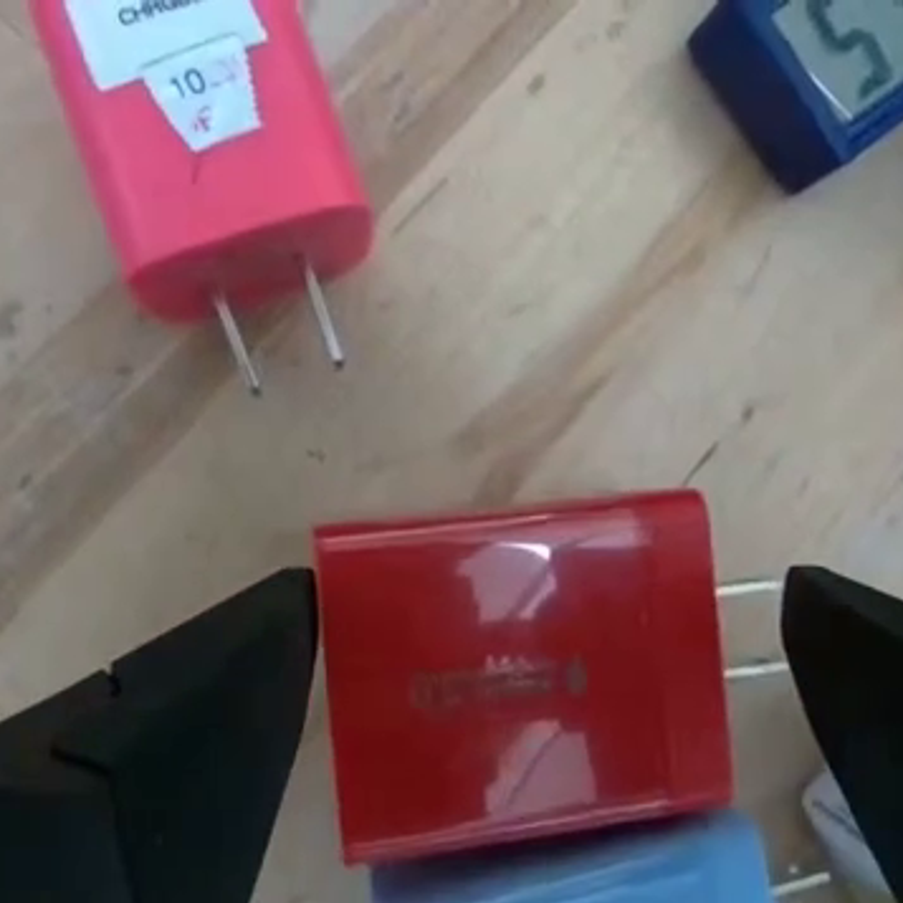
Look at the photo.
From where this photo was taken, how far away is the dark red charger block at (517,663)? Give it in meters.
0.091 meters
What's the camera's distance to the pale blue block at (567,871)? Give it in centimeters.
9.9 centimeters
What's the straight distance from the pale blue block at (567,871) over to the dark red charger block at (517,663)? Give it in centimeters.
3.0 centimeters
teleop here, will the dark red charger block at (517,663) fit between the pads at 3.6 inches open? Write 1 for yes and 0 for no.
1
